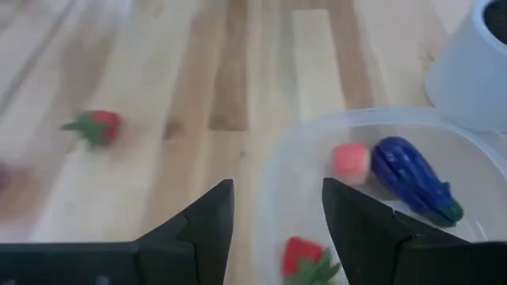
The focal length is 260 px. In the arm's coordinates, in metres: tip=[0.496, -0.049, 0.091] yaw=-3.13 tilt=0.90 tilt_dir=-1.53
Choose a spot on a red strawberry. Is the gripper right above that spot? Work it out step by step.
Red strawberry: at (305, 257)
Going straight down, the gripper lands at: (272, 236)
Error right in the image ~ 0.018 m
Error up in the image ~ -0.019 m
Image right, in the arm's axes = (cos(yaw), sin(yaw)) = (cos(-3.13), sin(-3.13)) = (-1.000, -0.012)
Image up, in the arm's axes = (-sin(yaw), cos(yaw)) = (0.012, -1.000)
Move = error right * image right + error up * image up = 0.018 * (-1.000, -0.012) + (-0.019) * (0.012, -1.000) = (-0.018, 0.019) m
Target = tip + move = (0.496, -0.049) + (-0.018, 0.019) = (0.478, -0.030) m
Length of the move = sqrt((-0.018)**2 + 0.019**2) = 0.026 m
Lined up (within 0.02 m)? 0.026 >= 0.02, so no
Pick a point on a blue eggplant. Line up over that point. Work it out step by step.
Blue eggplant: at (413, 180)
Going straight down, the gripper lands at: (272, 236)
Error right in the image ~ 0.095 m
Error up in the image ~ 0.029 m
Image right, in the arm's axes = (cos(yaw), sin(yaw)) = (cos(-3.13), sin(-3.13)) = (-1.000, -0.012)
Image up, in the arm's axes = (-sin(yaw), cos(yaw)) = (0.012, -1.000)
Move = error right * image right + error up * image up = 0.095 * (-1.000, -0.012) + 0.029 * (0.012, -1.000) = (-0.095, -0.030) m
Target = tip + move = (0.496, -0.049) + (-0.095, -0.030) = (0.401, -0.079) m
Length of the move = sqrt((-0.095)**2 + (-0.030)**2) = 0.100 m
Lined up to begin with (within 0.02 m)? 0.100 >= 0.02, so no
